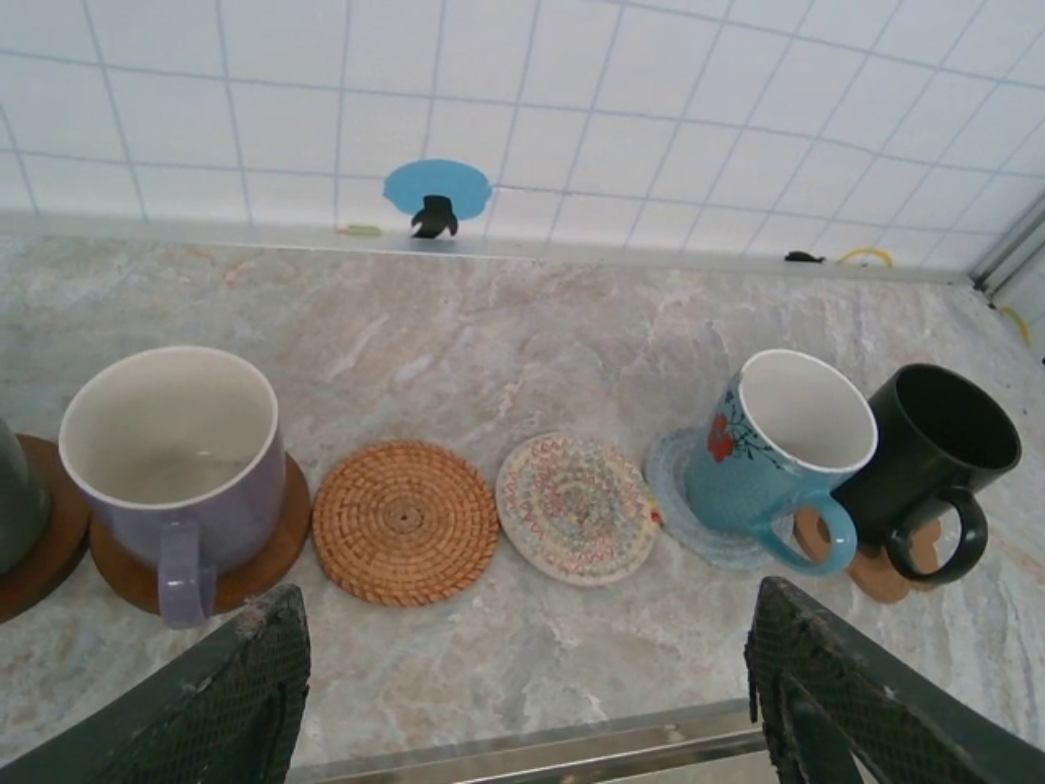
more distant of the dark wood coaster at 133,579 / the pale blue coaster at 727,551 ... the pale blue coaster
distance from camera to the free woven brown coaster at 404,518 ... 0.374 metres
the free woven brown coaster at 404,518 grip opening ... 0.104 metres
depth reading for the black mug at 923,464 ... 0.366 metres
